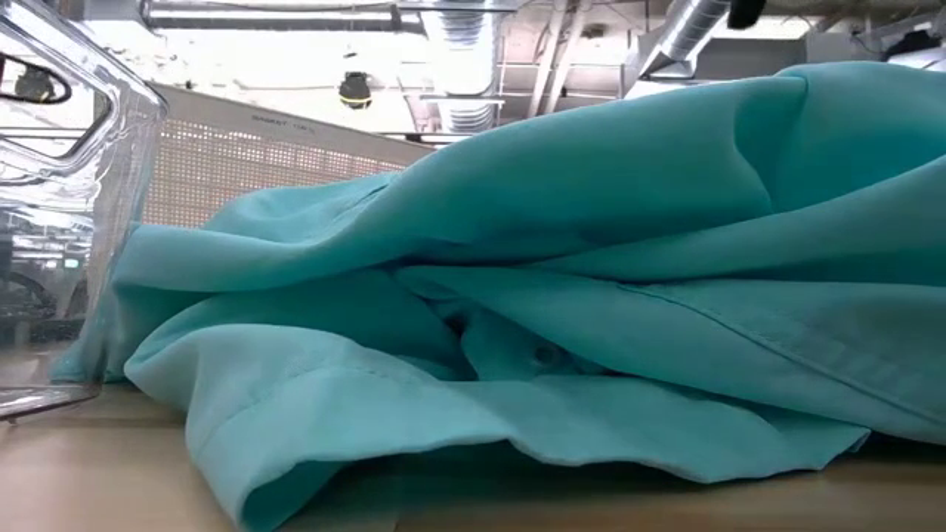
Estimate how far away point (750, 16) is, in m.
0.468
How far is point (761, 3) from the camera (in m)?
0.459
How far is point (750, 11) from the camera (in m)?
0.463
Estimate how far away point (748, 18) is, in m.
0.469
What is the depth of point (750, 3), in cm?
45.8
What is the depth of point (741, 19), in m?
0.473
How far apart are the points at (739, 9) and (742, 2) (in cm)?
0.7
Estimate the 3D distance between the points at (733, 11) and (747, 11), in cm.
1.2
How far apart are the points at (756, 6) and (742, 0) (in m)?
0.014
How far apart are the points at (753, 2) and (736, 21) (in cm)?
2.2
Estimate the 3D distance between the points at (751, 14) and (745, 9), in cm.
0.8
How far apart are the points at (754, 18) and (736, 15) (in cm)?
1.8
